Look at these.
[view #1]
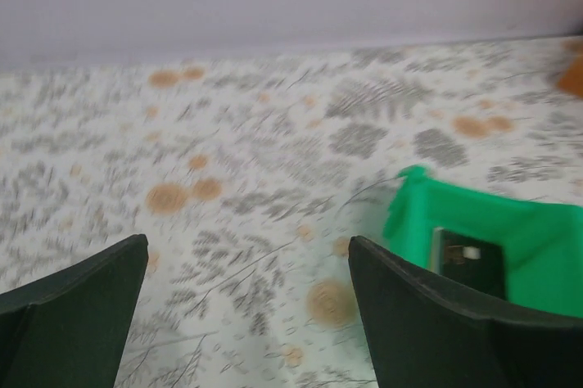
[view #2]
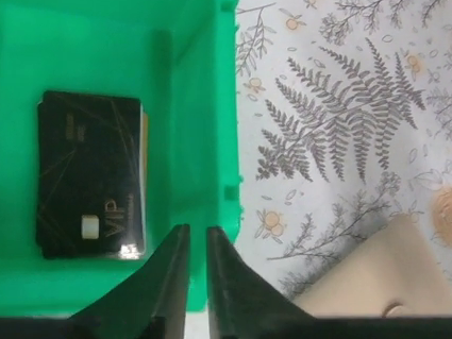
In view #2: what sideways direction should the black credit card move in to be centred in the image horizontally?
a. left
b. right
b

